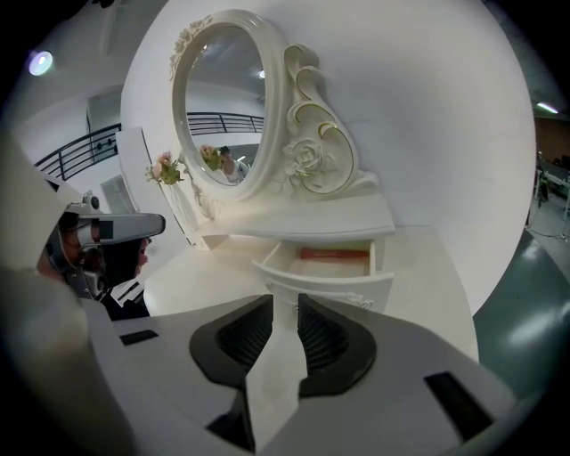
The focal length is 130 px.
Who's closer to the camera, the spot at pixel x=313, y=301 or the spot at pixel x=305, y=161?
The spot at pixel x=313, y=301
Of the spot at pixel x=387, y=212 and the spot at pixel x=390, y=195, which lies nearer to the camera?
The spot at pixel x=387, y=212
The spot at pixel x=195, y=180: more than 10 inches from the lens or not?
Yep
is the camera less than 6.5 inches away from the spot at pixel x=263, y=332
Yep
Along the viewing direction, how far away is the spot at pixel x=311, y=268?
9 inches
Between the spot at pixel x=311, y=268 and the spot at pixel x=390, y=195, what's the distance?
9 inches
